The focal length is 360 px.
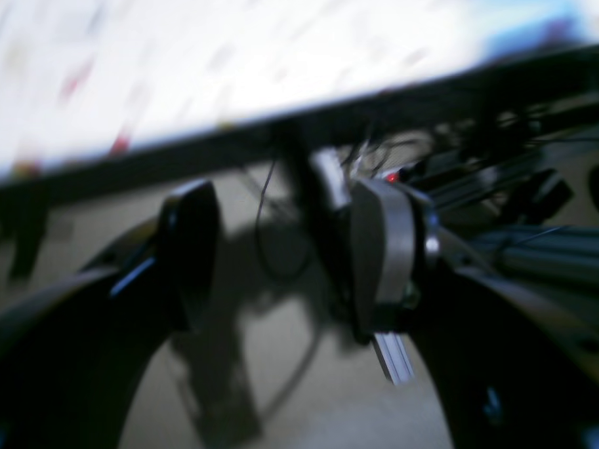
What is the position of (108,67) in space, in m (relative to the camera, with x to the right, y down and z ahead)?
(-0.097, -0.080, 0.180)

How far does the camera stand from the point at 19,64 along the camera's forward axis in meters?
0.177

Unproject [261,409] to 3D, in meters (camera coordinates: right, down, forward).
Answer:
(-0.024, 0.118, 0.224)

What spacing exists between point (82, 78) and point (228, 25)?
0.079m

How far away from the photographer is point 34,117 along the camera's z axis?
0.581ft

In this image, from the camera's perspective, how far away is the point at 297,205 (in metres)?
0.226

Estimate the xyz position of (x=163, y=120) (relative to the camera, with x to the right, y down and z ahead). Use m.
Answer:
(-0.069, -0.053, 0.181)

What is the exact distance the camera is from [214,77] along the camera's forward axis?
0.601 ft

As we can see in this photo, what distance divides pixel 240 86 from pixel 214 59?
0.063 feet

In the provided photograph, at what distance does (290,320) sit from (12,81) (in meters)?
0.198

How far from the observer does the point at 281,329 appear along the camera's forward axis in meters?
0.226

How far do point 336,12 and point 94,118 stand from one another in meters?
0.136

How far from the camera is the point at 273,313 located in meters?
0.225

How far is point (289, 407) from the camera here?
0.225 m

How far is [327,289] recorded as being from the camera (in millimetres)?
229

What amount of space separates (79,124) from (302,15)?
12.7cm

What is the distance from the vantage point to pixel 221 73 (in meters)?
0.183

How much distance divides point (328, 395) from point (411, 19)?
22.5 centimetres
